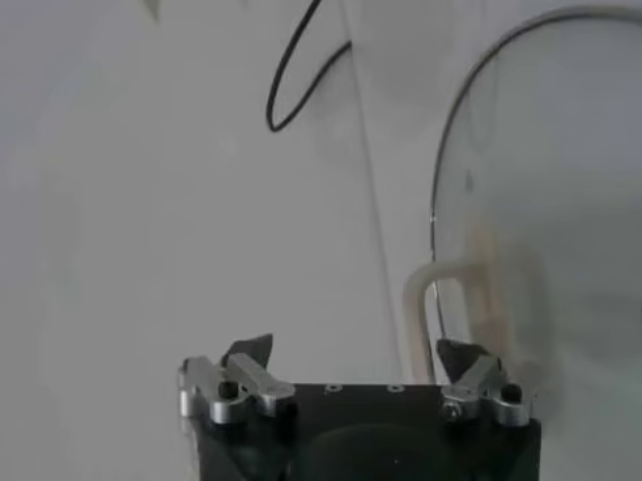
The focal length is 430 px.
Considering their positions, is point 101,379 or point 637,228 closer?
point 637,228

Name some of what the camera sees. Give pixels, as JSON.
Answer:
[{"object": "flat glass lid", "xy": [594, 198]}]

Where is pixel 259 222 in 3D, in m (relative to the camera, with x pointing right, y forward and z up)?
(-0.074, 0.528, 0.021)

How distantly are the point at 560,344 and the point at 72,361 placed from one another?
20.24 inches

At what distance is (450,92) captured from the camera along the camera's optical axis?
278 millimetres

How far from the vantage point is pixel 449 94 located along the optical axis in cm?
28.1

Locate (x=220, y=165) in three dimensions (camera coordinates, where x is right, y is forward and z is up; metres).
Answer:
(-0.122, 0.527, 0.091)

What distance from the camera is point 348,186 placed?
0.538m

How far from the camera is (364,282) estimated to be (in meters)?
0.534

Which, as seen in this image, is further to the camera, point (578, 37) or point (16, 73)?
point (16, 73)

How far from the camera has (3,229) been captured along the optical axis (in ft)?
1.657

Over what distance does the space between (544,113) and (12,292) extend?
567mm

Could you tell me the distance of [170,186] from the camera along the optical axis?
52.1cm

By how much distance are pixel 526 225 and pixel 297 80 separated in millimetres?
406

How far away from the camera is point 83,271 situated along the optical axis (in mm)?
510

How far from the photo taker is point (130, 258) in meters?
0.514

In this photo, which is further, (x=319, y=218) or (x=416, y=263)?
(x=319, y=218)

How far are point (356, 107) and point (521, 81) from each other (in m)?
0.368
